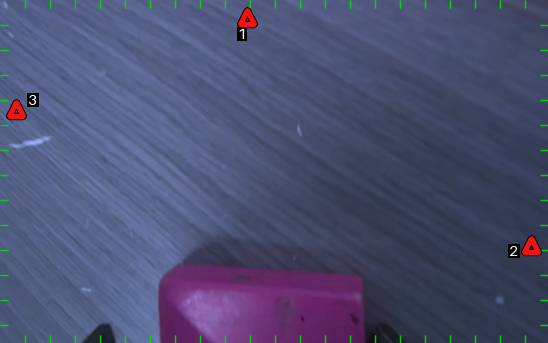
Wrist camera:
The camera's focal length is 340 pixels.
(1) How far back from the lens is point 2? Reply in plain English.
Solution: Seen from the camera, point 2 lies at a depth of 9 cm.
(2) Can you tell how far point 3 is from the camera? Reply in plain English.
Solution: From where the picture was taken, point 3 is about 13 cm away.
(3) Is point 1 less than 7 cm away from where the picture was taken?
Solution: no
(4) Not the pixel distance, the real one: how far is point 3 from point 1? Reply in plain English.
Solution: A string stretched from point 3 to point 1 would measure 10 cm.
